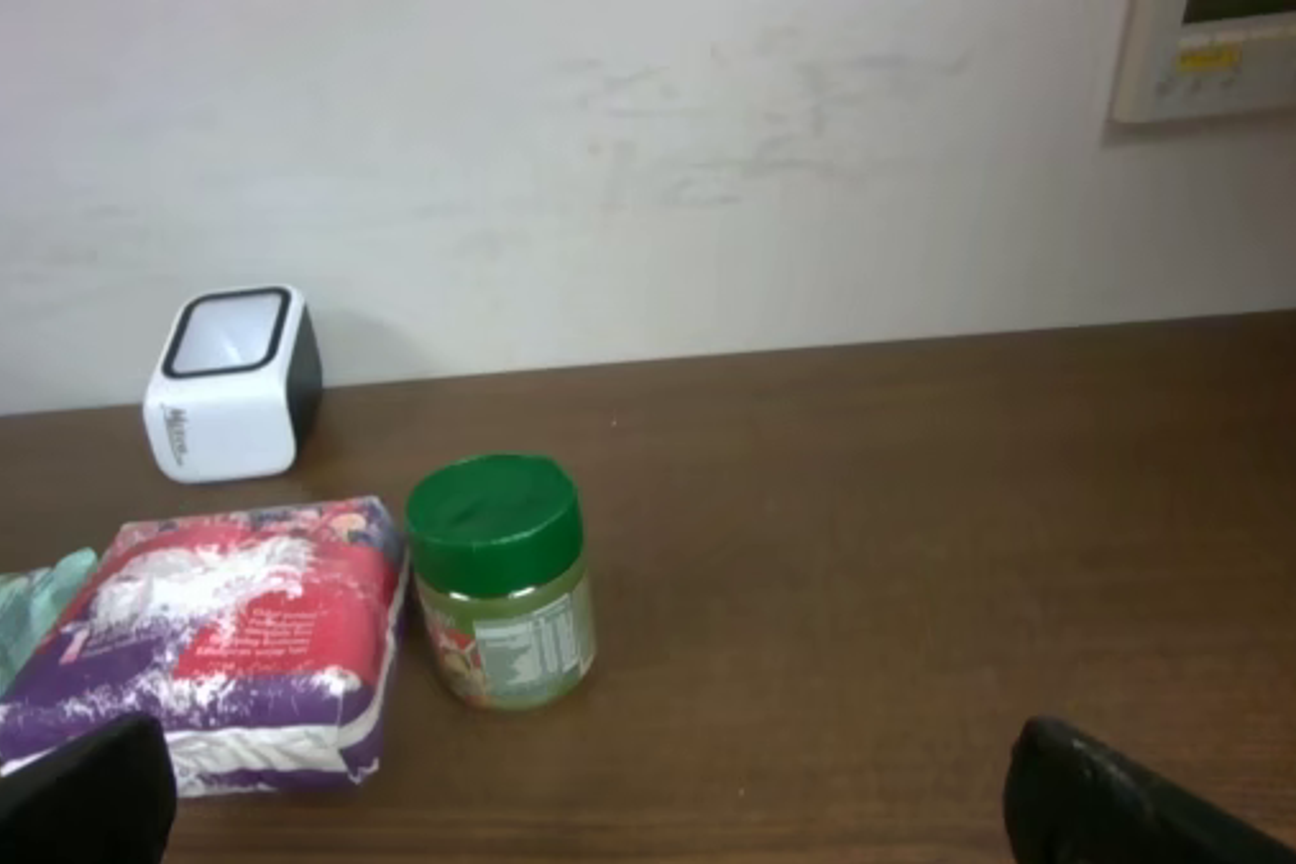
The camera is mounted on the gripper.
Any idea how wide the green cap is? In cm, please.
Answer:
approx. 6.4 centimeters
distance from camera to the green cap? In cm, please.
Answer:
approx. 30.4 centimeters
